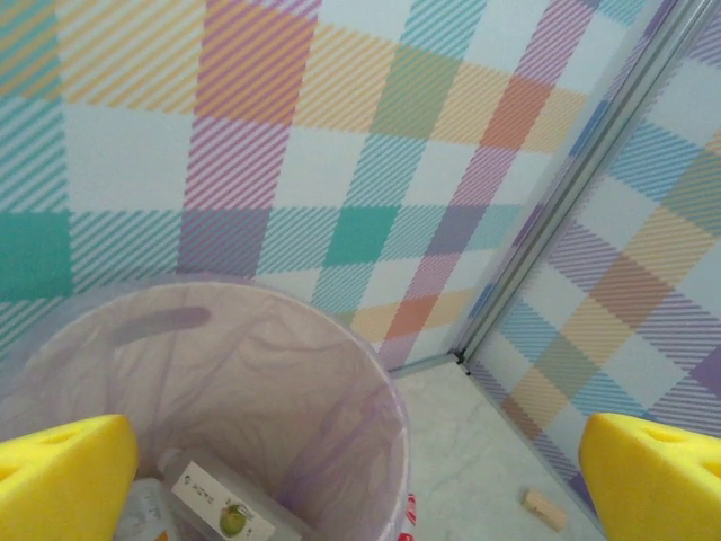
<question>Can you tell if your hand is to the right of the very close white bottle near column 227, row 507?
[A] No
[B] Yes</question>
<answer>B</answer>
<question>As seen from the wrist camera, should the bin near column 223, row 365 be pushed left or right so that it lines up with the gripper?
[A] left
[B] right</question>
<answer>B</answer>
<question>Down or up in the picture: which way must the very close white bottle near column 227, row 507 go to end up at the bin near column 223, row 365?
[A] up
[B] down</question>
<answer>A</answer>
